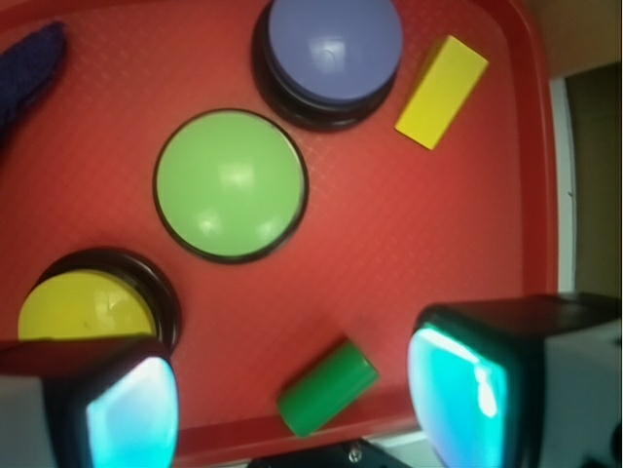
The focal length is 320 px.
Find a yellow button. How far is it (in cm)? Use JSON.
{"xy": [76, 304], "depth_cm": 15.2}
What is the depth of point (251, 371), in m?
0.20
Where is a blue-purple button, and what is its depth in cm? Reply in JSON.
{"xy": [336, 49], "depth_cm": 15.7}
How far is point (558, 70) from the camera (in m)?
0.19
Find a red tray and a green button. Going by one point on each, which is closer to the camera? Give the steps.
Red tray: at (410, 226), depth ≈ 20.8 cm
Green button: at (232, 179), depth ≈ 15.6 cm
Compare the depths: 15.6 < 20.8
Closer to the camera: green button
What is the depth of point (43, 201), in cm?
17.4
